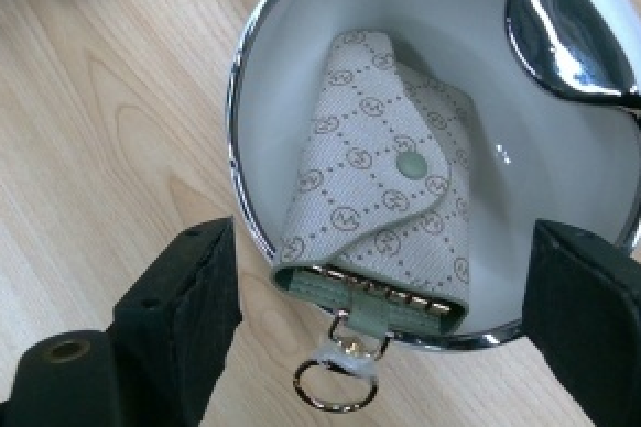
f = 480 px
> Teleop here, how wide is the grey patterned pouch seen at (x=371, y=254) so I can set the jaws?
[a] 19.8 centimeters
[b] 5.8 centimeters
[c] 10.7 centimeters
[b]
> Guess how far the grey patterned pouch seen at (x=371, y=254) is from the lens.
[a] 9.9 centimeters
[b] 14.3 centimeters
[b]
